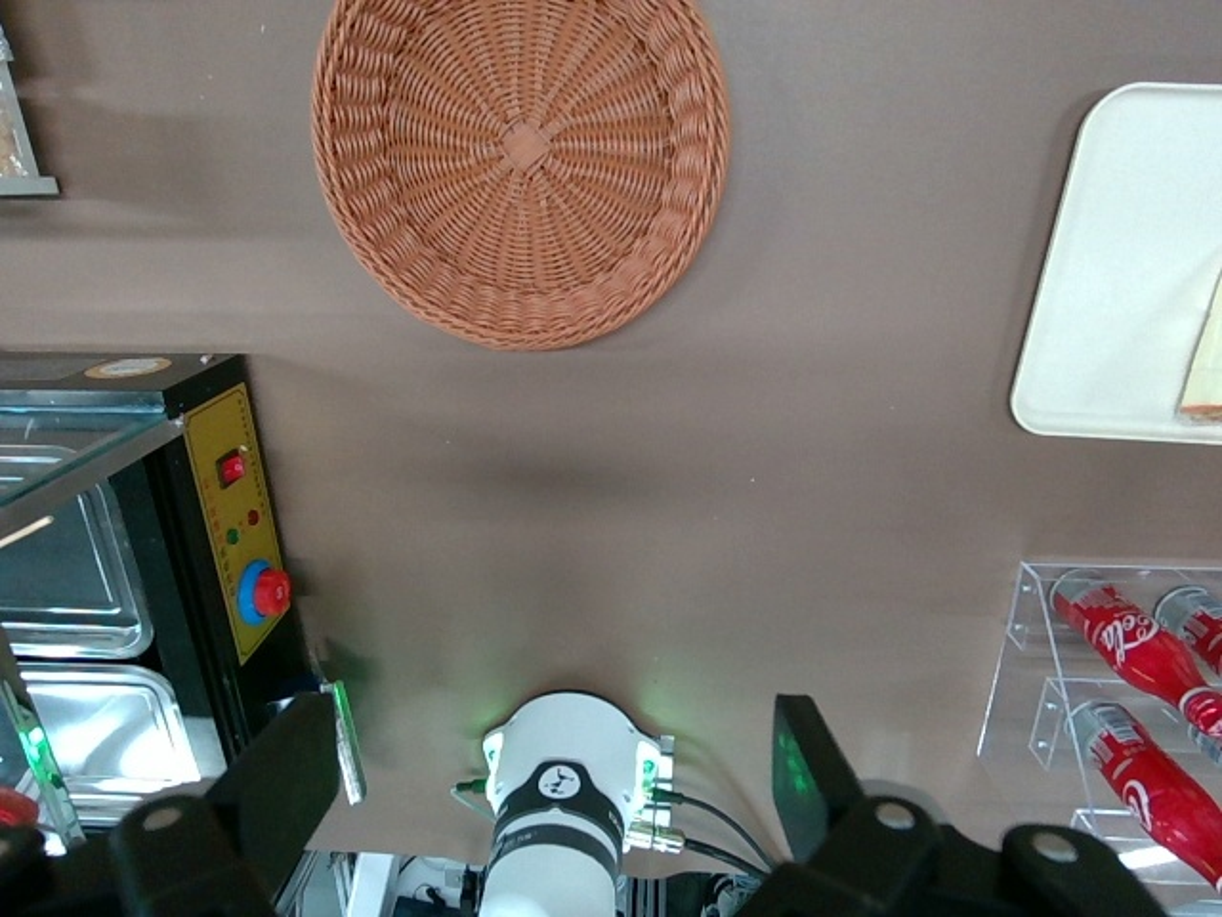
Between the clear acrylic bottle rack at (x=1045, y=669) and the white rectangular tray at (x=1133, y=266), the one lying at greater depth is the clear acrylic bottle rack.
